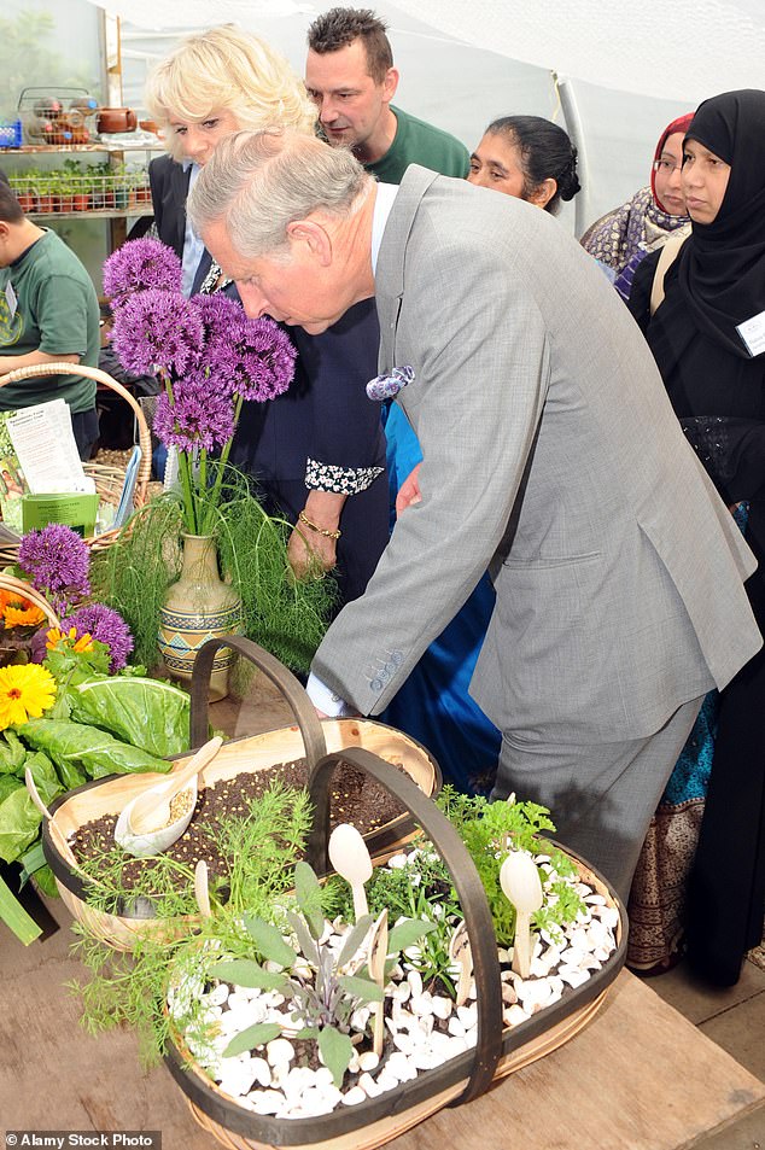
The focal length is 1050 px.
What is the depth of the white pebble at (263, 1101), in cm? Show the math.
Edges: (248, 1099), (283, 1099)
Actual span ≈ 2.7 cm
Apparent span = 283 − 248 = 35 px
Distance = focal length × actual span ÷ apparent span = 1050 × 2.7 ÷ 35 = 81.0 cm
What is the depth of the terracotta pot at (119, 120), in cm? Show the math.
Edges: (96, 121), (137, 121)
Actual span ≈ 22.9 cm
Apparent span = 137 − 96 = 41 px
Distance = focal length × actual span ÷ apparent span = 1050 × 22.9 ÷ 41 = 586.5 cm
